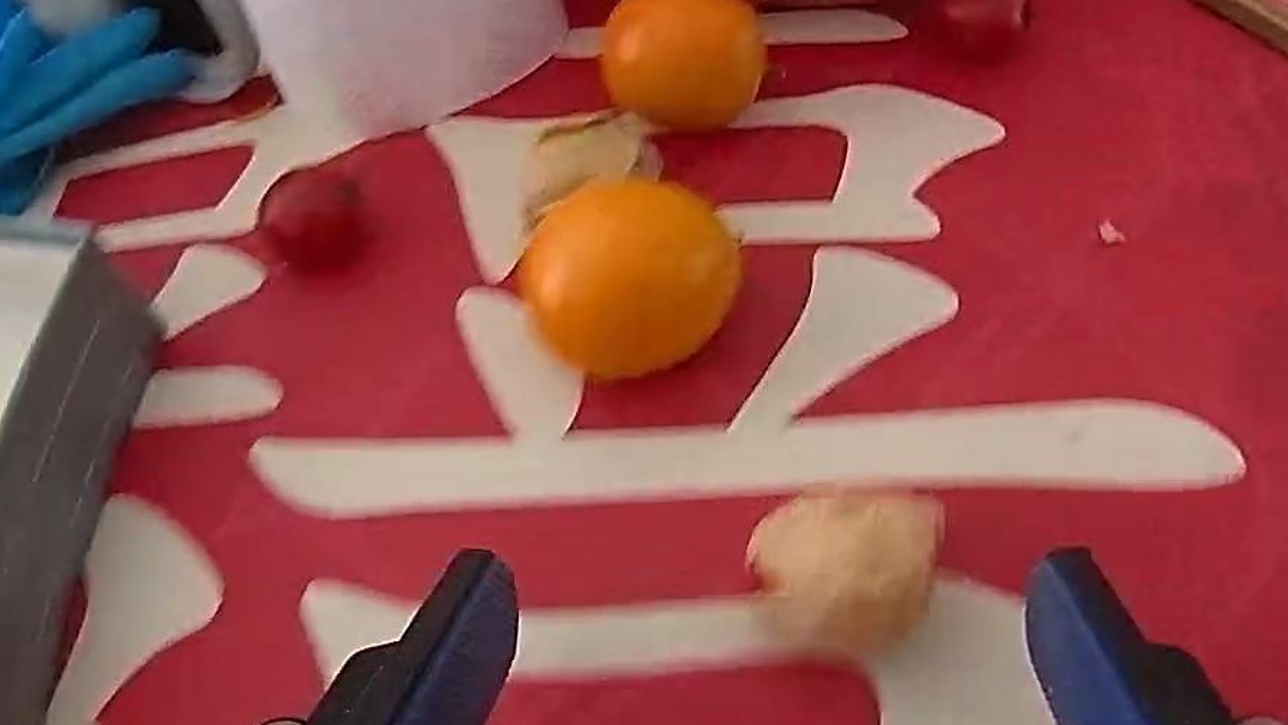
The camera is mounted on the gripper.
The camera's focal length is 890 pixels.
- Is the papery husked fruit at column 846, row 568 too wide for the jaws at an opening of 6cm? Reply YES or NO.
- NO.
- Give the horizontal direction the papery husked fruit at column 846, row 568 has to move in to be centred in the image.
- Left.
